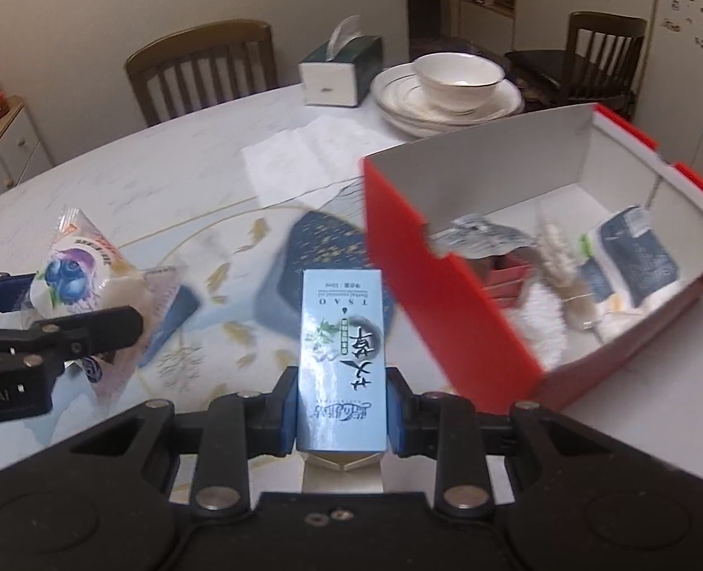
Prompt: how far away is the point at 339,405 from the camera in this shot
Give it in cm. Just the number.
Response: 12.3

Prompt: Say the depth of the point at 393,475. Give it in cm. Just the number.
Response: 25.7

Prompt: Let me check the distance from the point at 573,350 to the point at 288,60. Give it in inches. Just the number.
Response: 49.4

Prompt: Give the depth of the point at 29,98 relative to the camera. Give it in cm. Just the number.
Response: 91.7

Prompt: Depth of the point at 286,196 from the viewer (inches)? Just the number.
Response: 18.0

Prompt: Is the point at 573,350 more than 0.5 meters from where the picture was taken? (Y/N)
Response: N

